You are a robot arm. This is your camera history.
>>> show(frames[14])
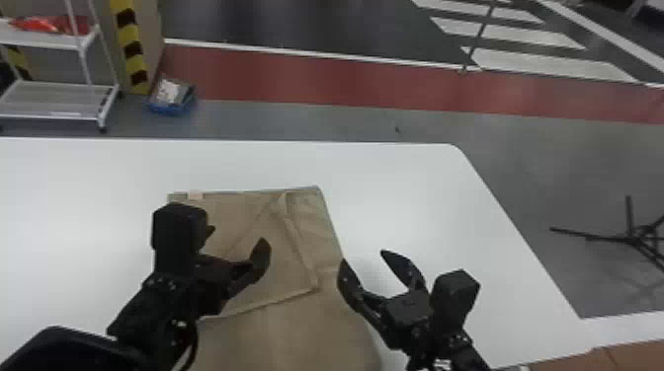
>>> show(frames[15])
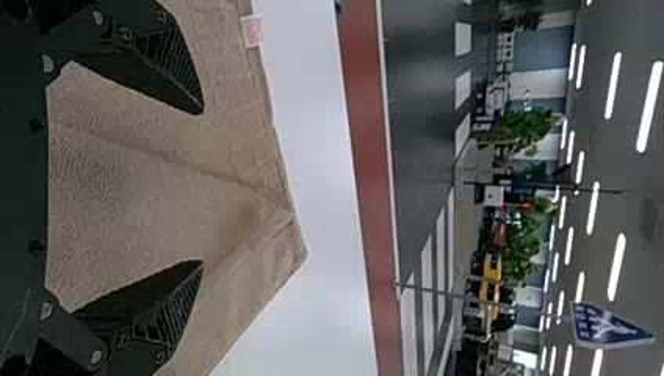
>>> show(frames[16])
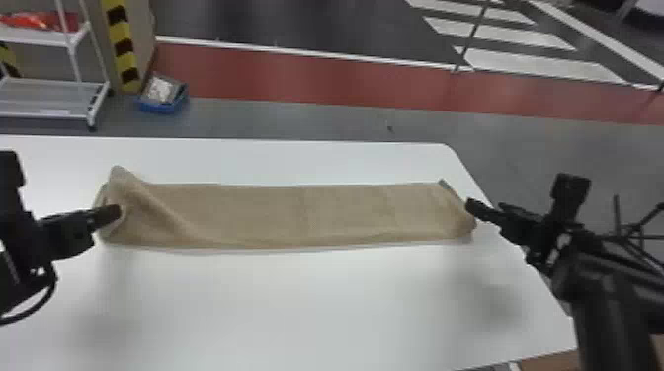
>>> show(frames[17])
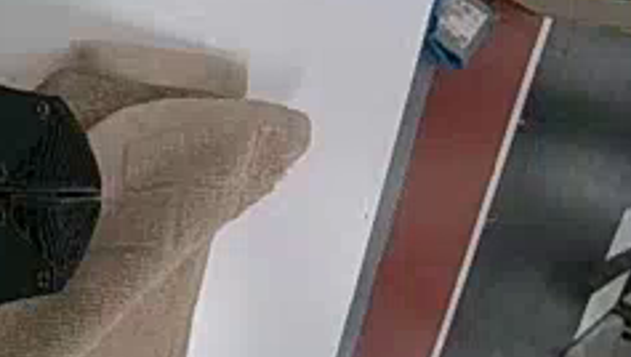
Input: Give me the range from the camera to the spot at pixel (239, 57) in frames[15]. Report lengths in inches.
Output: 12.8
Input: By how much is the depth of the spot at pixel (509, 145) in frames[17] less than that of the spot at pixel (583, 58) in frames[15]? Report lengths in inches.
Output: 277.4
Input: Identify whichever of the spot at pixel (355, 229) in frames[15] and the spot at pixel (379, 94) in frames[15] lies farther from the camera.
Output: spot at pixel (379, 94) in frames[15]
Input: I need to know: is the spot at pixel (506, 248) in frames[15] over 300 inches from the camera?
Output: Yes.
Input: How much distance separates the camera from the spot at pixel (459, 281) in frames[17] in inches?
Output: 117.1
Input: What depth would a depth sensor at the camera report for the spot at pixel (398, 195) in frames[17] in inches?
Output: 85.3
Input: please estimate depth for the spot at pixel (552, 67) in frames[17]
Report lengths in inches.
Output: 117.7
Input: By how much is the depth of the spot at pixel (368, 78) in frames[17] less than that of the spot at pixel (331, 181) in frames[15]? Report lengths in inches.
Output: 5.3
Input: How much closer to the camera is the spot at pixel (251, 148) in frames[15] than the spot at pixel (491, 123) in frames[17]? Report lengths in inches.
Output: 89.3
